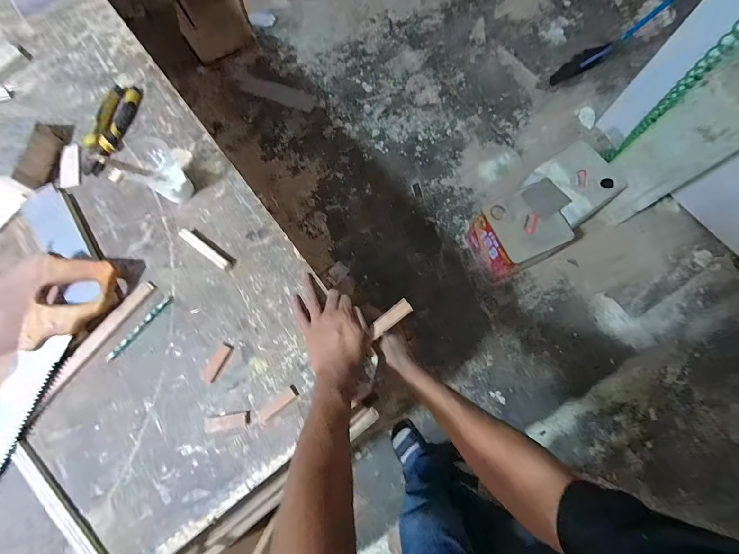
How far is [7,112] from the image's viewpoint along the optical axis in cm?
61.3

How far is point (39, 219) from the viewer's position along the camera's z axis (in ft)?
1.81

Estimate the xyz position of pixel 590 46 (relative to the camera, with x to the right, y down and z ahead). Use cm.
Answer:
(108.7, -113.1, 165.5)

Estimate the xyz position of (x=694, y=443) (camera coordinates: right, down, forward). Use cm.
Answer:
(109.9, 56.5, 114.1)

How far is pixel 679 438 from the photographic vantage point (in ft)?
3.78

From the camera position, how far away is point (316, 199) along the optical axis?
1.46m

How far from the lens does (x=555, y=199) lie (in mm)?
1181

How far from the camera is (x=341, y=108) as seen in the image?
1.59 m

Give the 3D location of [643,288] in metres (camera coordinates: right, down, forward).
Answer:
(1.079, 0.046, 1.328)

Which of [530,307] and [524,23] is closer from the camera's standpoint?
[530,307]

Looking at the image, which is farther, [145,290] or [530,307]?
[530,307]

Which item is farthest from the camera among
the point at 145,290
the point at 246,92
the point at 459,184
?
the point at 246,92

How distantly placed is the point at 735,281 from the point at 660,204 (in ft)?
1.24

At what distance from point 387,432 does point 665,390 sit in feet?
3.24

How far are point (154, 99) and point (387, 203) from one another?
950mm

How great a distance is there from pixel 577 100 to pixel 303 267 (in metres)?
1.69

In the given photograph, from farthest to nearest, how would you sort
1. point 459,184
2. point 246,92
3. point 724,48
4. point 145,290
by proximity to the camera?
point 246,92
point 459,184
point 724,48
point 145,290

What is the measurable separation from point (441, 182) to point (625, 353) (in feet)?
3.17

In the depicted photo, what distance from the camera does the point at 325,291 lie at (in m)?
0.52

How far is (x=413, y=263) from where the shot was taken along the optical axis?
4.494 ft

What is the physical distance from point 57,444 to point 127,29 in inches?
29.77

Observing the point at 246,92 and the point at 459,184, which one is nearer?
the point at 459,184

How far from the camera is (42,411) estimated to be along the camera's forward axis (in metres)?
0.47
